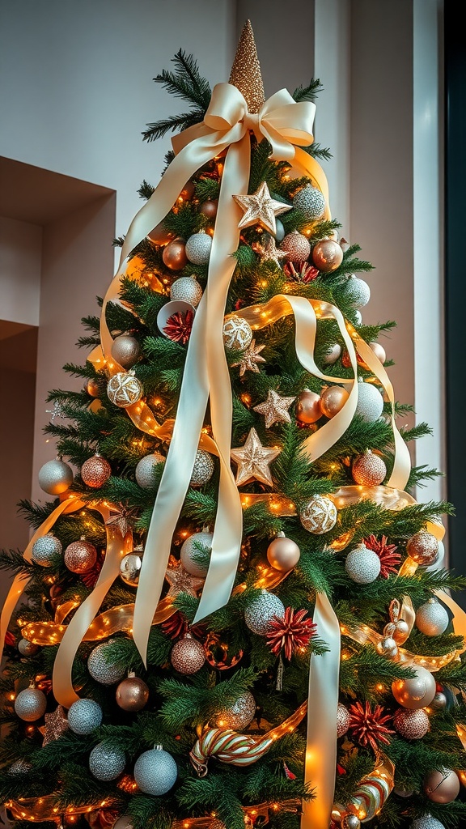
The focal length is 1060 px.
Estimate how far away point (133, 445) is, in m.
2.091
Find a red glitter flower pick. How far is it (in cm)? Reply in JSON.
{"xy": [290, 631], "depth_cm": 181.1}
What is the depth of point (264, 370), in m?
2.099
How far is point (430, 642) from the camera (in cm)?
206.7
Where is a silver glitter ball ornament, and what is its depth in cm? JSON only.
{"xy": [155, 771], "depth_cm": 180.3}
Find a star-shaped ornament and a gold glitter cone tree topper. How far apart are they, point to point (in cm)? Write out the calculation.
Star-shaped ornament: at (260, 209), depth ≈ 211.7 cm
Gold glitter cone tree topper: at (247, 70), depth ≈ 234.2 cm
Difference in the image plane ≈ 35.1 cm
Depth difference = 234.2 - 211.7 = 22.5 cm
Total distance = √(difference in the image plane² + depth difference²) = √(35.1² + 22.5²) = 41.7 cm
